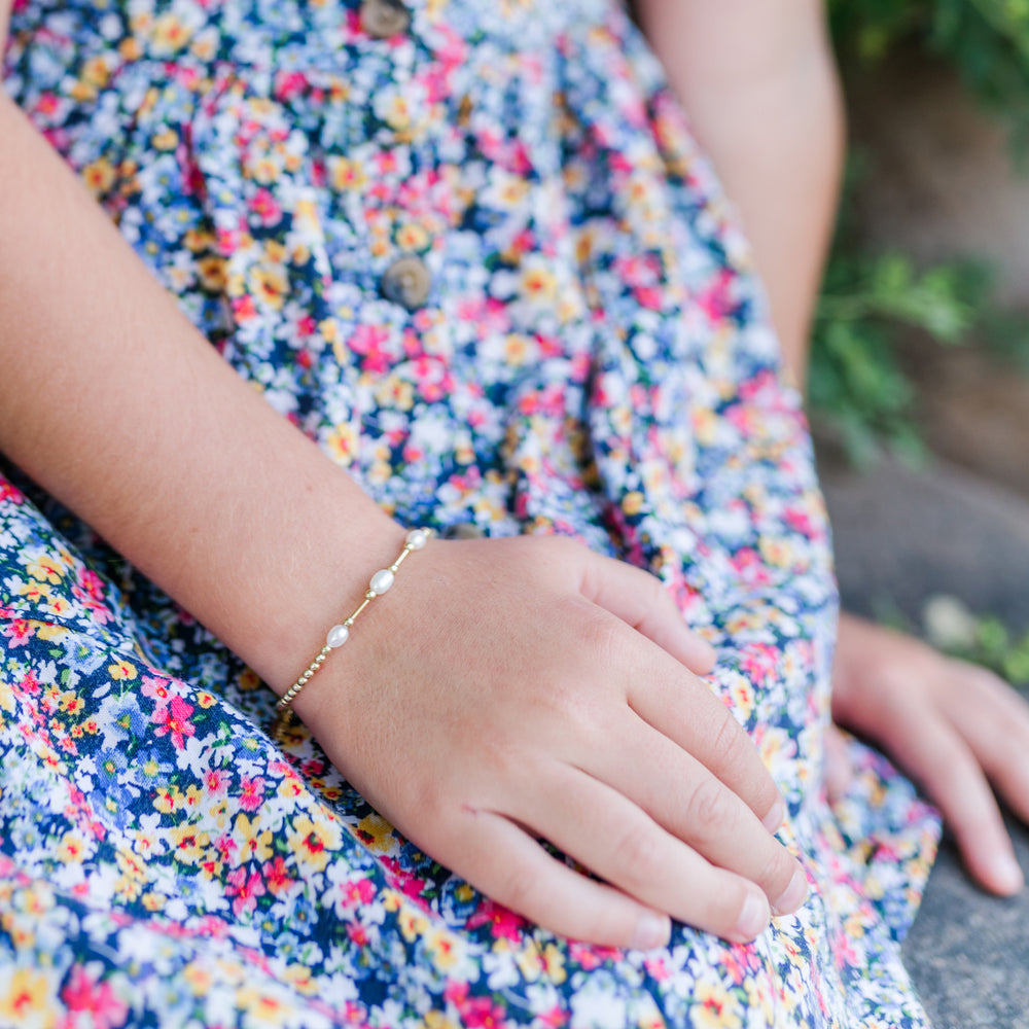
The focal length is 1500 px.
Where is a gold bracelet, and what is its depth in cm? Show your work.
Pixel: (344, 628)
Endpoints: (272, 733), (422, 529)
Size in the image = √((422 − 272)² + (733 − 529)²) = 253 px
True size ≈ 4.9 cm
Distance = focal length × true size ÷ size in the image = 1500 × 4.9 ÷ 253 = 29.1 cm
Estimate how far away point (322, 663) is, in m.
0.288
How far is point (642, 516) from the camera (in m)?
0.330
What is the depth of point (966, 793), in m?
0.372
